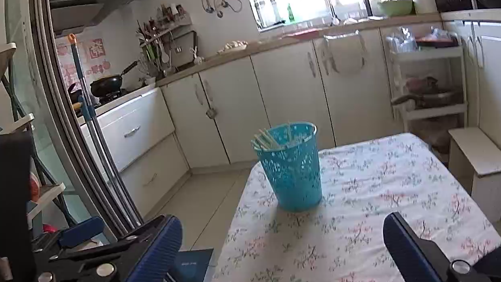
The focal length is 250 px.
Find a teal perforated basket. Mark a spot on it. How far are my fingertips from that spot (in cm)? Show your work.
Where the fingertips would meet: at (285, 216), depth: about 12.9 cm
Teal perforated basket: at (291, 168), depth: about 46.3 cm
Ahead = object depth - fingertip depth = 46.3 - 12.9 = 33.4 cm
Right of the fingertips: about 1.3 cm
Down from the fingertips: about 0.1 cm
Distance = sqrt(ahead^2 + right^2 + down^2) = sqrt(33.4^2 + 1.3^2 + 0.1^2) = 33.4 cm
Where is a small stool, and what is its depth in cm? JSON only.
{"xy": [481, 168], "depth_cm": 65.7}
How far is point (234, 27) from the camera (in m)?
1.792
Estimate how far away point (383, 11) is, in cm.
116.7
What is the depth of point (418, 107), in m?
1.042
